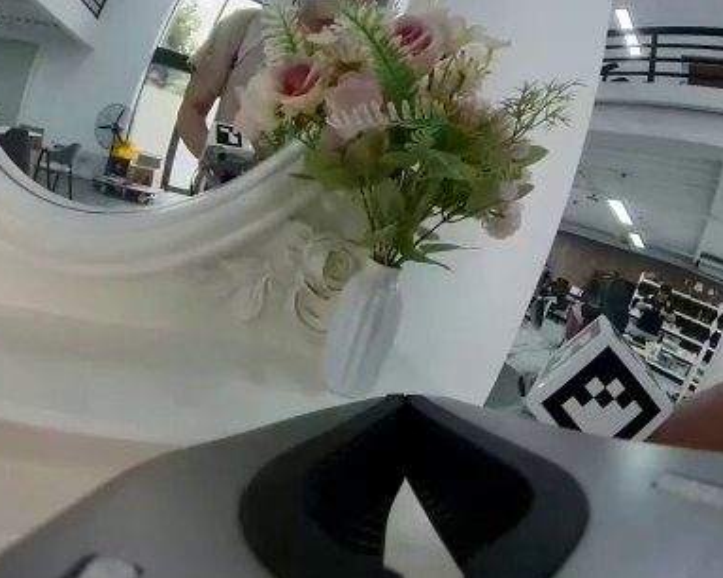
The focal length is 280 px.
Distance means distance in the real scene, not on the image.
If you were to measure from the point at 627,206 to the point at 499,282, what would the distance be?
4379mm

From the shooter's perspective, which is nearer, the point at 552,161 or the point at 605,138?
the point at 552,161

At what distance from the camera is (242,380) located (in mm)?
242

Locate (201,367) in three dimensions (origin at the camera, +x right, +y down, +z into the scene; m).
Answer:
(-0.142, 0.070, 0.239)

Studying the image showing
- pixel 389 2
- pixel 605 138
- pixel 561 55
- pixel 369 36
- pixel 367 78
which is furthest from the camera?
pixel 605 138

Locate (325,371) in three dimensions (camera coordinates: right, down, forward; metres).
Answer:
(-0.032, 0.073, 0.254)

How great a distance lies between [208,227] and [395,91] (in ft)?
0.60

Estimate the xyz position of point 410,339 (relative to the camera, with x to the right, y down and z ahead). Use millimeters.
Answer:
(83, 87, 485)

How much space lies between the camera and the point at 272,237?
10.19 inches

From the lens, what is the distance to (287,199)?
240 mm

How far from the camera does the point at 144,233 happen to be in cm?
20.8

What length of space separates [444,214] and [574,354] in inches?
6.11

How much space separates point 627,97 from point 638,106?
123 mm

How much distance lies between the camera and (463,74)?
14.3cm

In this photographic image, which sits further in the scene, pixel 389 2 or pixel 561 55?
pixel 561 55

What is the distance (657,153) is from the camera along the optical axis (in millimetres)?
1558

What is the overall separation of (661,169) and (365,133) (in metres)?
3.56

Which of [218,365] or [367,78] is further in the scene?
[218,365]

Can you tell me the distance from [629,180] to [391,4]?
397.3cm

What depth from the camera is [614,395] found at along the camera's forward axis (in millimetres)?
118

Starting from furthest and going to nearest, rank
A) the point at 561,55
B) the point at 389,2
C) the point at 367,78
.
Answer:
1. the point at 561,55
2. the point at 389,2
3. the point at 367,78

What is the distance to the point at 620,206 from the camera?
299.7cm

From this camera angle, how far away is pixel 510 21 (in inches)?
11.94
